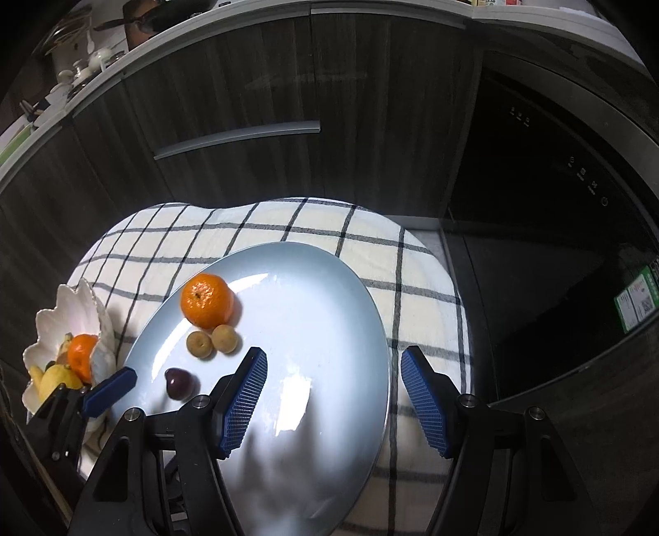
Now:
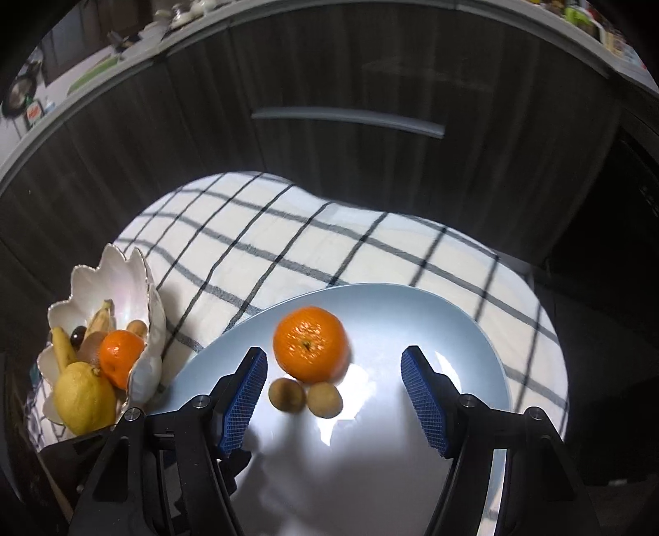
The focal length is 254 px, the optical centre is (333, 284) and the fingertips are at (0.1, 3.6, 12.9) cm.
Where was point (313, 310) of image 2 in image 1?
[201, 274]
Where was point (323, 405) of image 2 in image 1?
[221, 338]
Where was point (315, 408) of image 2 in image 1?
[218, 344]
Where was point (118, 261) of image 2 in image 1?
[70, 294]
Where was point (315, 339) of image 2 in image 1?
[204, 290]
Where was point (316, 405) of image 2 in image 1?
[217, 340]
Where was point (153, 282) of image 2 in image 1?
[99, 302]
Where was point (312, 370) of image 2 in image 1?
[207, 313]
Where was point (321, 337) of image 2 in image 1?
[207, 288]
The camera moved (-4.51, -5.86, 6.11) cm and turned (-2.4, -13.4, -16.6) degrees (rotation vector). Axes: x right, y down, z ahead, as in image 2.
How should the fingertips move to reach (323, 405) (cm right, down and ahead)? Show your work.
Same point in image 1: (221, 338)
Lens distortion: small
Corrected for the turn = (221, 338) rotated by (2.4, 13.4, 16.6) degrees = (278, 300)
Shift in y = 300 - 405 = -105 px
Pixels from centre = 300 - 284 = 16 px
Depth = (focal length · move down - pixels from centre · move ahead) / shift = (254 · (-5.86) - 16 · 6.11) / (-105) = (-1488.44 - 97.76) / (-105) = -1586.2 / (-105) = 15.1 cm
Right of the camera ≈ -0.7 cm
Down from the camera ≈ 7.8 cm
From the fingertips = (right, down, depth) - fingertips = (-0.7, 7.8, 15.1) - (0.1, 3.6, 12.9) = (-0.8, 4.2, 2.2) cm
If I closed now, would that point be between the fingertips? no
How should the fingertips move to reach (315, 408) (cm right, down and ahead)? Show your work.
Same point in image 1: (218, 344)
Lens distortion: too large to triangulate
Estimated depth ≈ 14.5 cm
Right of the camera ≈ -1.2 cm
Down from the camera ≈ 7.8 cm
From the fingertips = (right, down, depth) - fingertips = (-1.2, 7.8, 14.5) - (0.1, 3.6, 12.9) = (-1.3, 4.2, 1.6) cm
If I closed now, would that point be between the fingertips? no
